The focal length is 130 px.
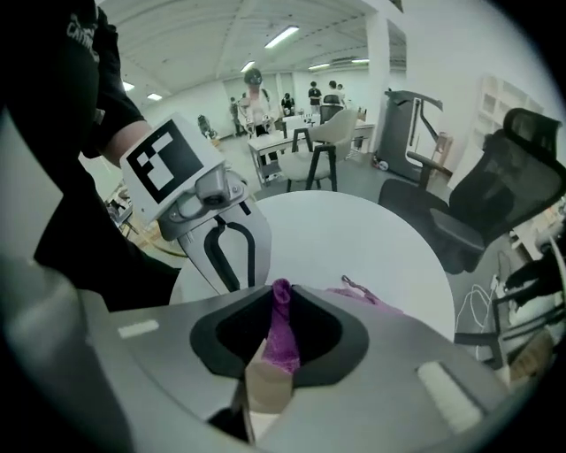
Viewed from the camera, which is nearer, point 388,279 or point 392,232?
point 388,279

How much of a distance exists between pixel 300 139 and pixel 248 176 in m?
1.28

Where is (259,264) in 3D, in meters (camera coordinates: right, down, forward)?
(-0.025, 0.047, 0.141)

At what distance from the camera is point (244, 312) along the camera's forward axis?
0.07m

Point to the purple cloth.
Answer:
(283, 341)

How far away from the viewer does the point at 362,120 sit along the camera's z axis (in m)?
1.75

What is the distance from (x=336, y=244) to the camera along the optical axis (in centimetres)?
22.6

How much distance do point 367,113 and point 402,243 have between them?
2.57 meters

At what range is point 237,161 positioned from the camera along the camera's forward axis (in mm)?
2712

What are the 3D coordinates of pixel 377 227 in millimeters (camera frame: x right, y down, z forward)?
(185, 13, 228)

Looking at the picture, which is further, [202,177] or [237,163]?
[237,163]

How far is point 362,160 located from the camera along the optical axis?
1.84m

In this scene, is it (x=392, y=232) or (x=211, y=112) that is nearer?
(x=392, y=232)

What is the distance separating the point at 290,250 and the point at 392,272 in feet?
0.58

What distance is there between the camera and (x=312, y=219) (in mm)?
272

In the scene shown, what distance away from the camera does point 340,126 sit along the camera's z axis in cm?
73.8

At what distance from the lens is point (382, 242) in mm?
207

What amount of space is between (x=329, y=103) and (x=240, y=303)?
10.763 ft
